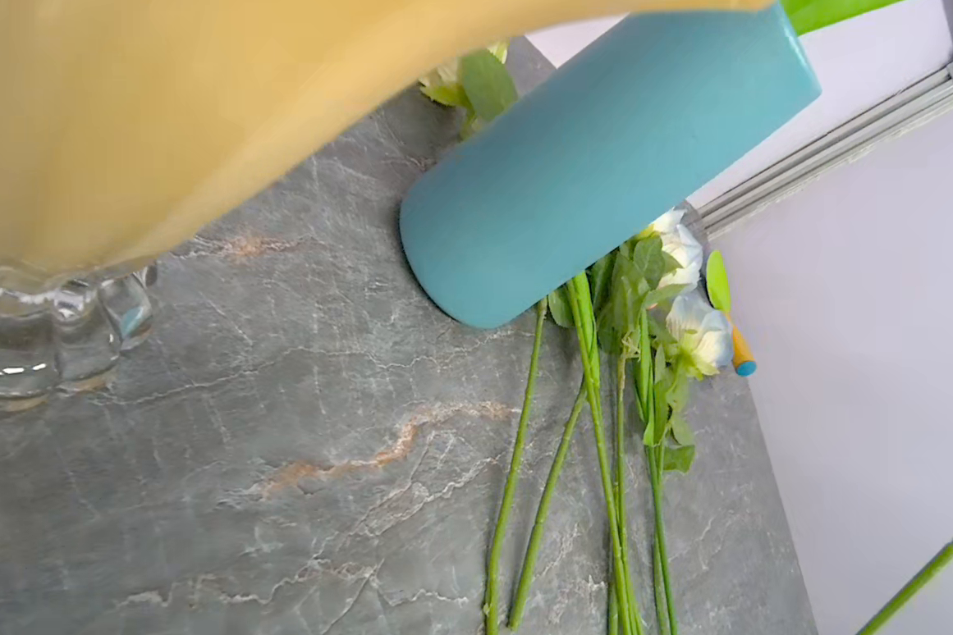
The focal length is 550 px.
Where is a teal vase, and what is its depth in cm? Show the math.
Position in the image: (685, 86)
Edge pixels: (420, 284), (783, 12)
Span in pixels = sqrt((783 - 420)**2 + (284 - 12)**2) = 454 px
True span ~ 20.7 cm
Distance = focal length * true span / span in pixels = 550 * 20.7 / 454 = 25.1 cm
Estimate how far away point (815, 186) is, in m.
0.814
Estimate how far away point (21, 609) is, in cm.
16.1
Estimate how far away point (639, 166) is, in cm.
25.7
